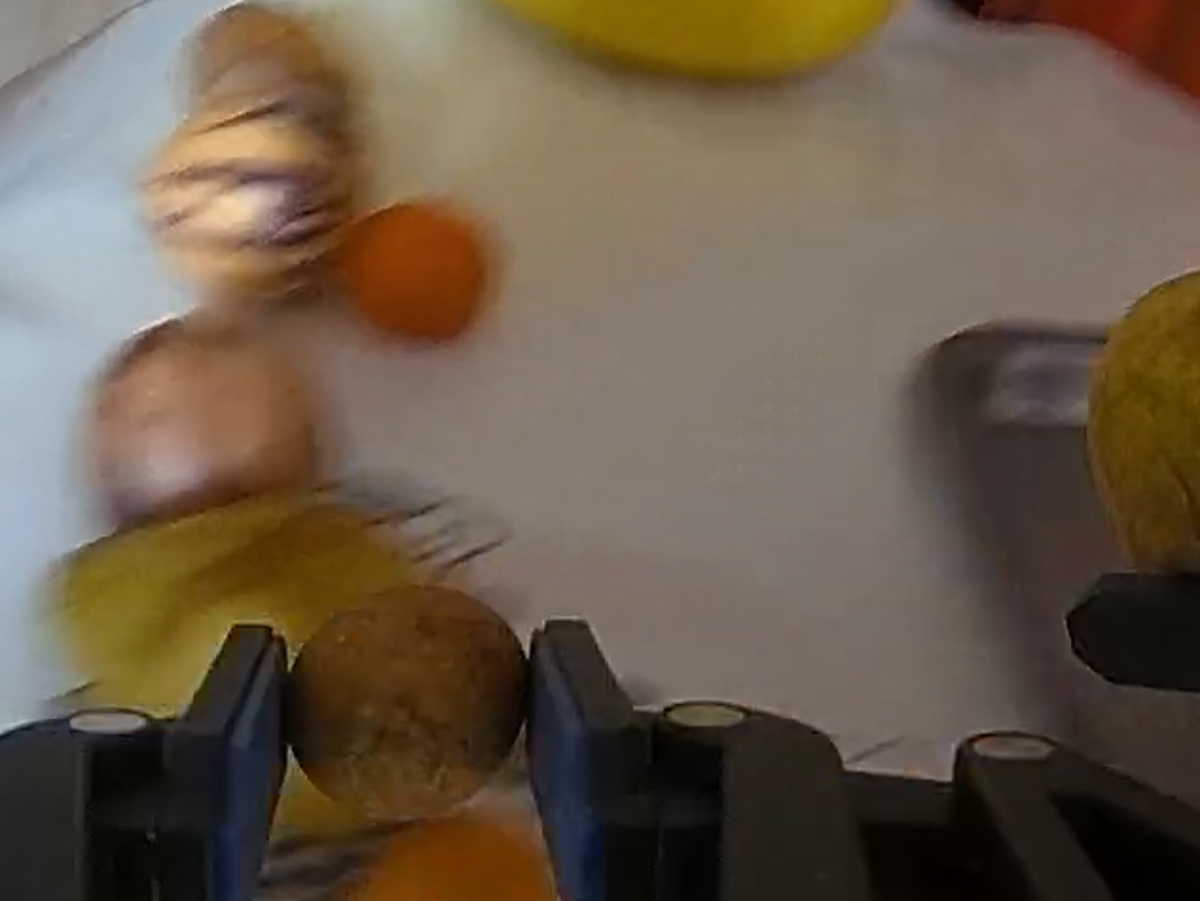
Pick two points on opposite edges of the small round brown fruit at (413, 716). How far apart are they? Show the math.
True size ≈ 2.2 cm
Opposite edges: (359, 608), (458, 804)
Apparent size = √((458 - 359)² + (804 - 608)²) = 220 px
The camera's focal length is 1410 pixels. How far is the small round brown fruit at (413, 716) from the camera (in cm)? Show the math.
Depth = focal length × true size / apparent size = 1410 × 2.2 / 220 = 14.1 cm
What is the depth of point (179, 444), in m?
0.23
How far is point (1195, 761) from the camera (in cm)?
23.8
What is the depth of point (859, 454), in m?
0.31
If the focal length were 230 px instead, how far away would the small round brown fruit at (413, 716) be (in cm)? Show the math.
Depth = focal length × true size / apparent size = 230 × 2.2 / 220 = 2.3 cm
